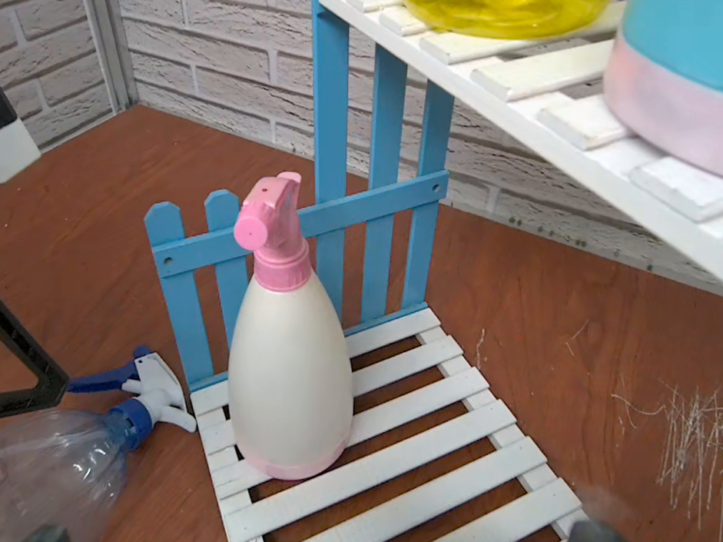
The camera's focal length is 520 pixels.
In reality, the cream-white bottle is 63 mm wide.
